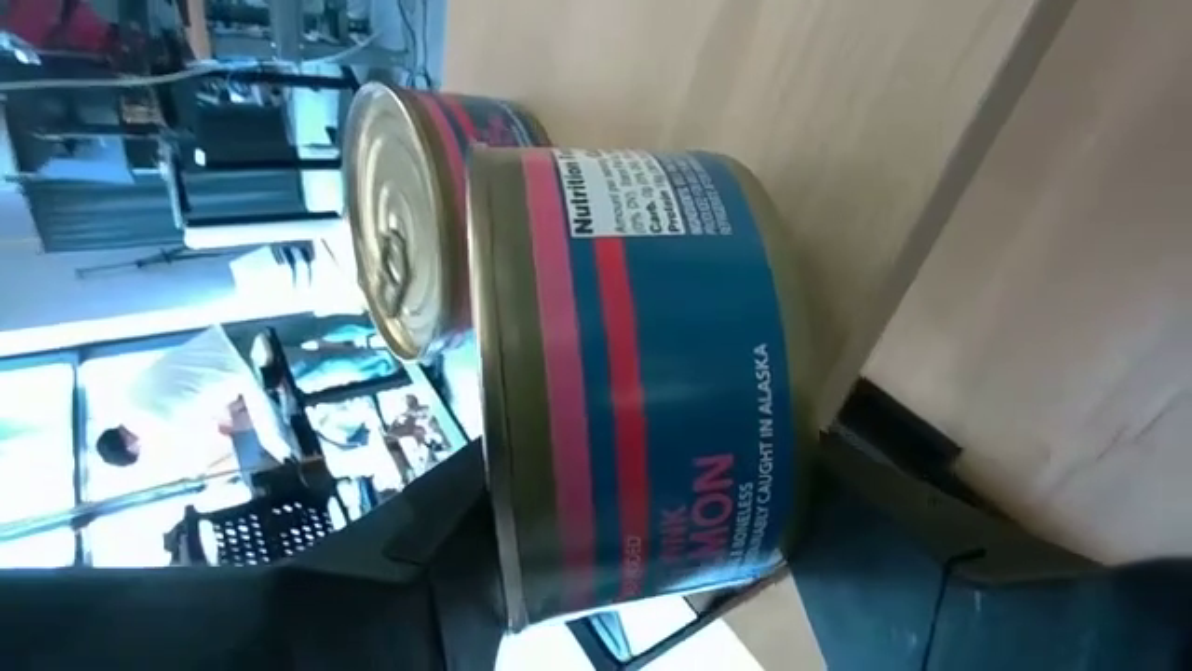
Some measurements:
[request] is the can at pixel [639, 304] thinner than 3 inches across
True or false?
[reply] true
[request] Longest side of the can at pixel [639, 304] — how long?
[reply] It comes to about 2.6 inches.
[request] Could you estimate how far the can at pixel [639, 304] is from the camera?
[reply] Looks like 3.0 inches.
